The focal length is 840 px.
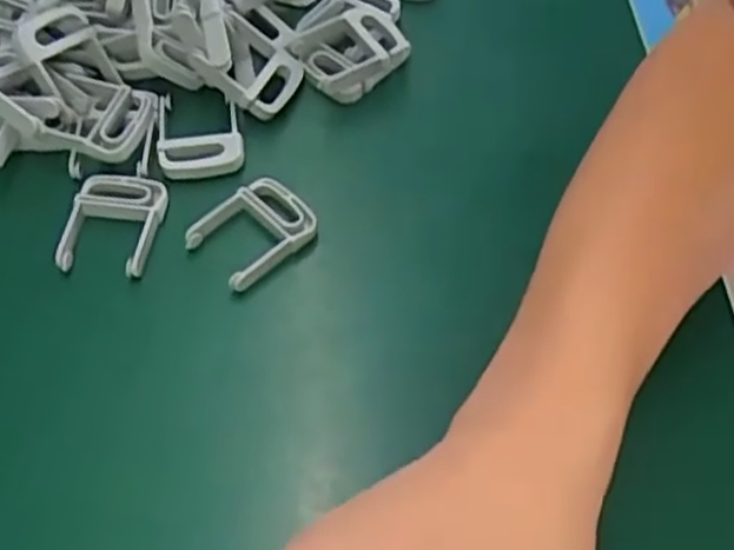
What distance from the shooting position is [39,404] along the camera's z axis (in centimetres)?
32.1

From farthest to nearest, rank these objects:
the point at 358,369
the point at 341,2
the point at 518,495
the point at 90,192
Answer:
the point at 341,2, the point at 90,192, the point at 358,369, the point at 518,495

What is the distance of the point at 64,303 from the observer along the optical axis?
0.356 metres

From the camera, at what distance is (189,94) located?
41.8cm

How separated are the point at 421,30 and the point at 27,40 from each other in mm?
203

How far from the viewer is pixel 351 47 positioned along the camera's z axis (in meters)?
0.425

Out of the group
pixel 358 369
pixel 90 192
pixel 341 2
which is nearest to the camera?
pixel 358 369

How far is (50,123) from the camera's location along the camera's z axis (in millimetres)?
395

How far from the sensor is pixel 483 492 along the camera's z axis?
0.228m

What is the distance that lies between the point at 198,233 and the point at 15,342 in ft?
0.284

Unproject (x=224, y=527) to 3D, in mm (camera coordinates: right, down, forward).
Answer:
(-51, 90, 302)

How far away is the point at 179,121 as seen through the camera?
416 mm

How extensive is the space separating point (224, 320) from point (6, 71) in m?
0.159

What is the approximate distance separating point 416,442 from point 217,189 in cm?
15.0

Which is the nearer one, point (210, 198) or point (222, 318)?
point (222, 318)

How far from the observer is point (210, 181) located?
390 millimetres

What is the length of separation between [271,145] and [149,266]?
8.5 cm

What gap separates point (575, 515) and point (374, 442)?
0.115 m

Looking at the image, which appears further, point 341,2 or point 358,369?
point 341,2

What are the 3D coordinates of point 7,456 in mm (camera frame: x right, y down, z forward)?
(-131, 66, 307)

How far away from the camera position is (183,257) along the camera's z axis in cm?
37.1

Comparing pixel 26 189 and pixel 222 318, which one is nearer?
pixel 222 318

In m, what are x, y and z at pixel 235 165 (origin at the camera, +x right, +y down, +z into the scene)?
(-0.061, -0.051, 0.389)
